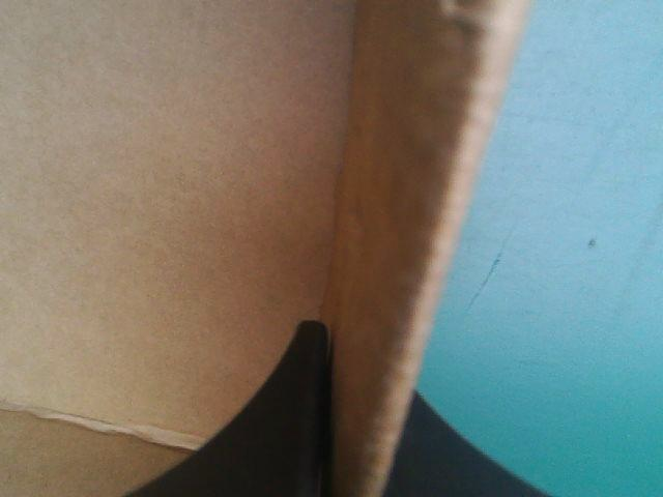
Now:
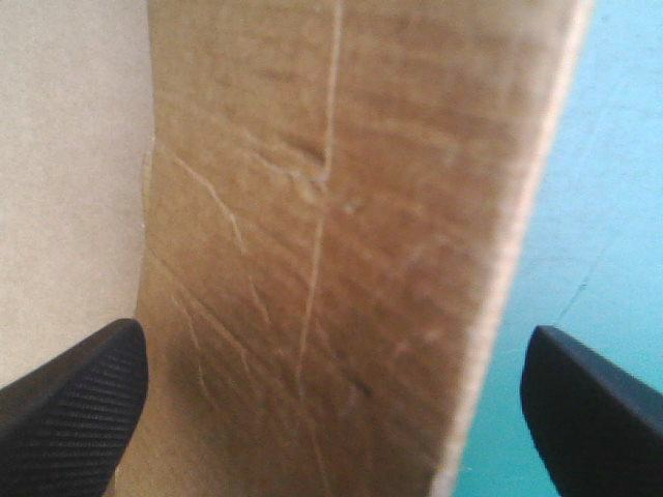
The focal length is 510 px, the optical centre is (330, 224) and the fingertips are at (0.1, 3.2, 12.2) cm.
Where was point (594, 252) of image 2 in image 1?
[504, 233]
